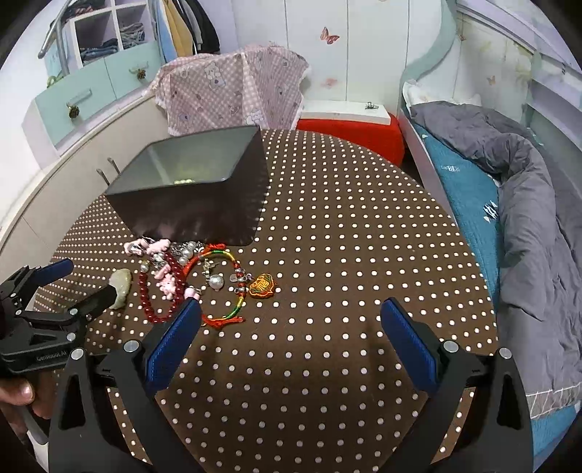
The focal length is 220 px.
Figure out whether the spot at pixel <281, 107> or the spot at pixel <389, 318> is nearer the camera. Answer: It's the spot at pixel <389, 318>.
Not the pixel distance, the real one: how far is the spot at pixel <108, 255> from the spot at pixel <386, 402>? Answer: Roughly 0.293 meters in a straight line.
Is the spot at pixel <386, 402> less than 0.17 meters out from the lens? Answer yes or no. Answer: Yes.
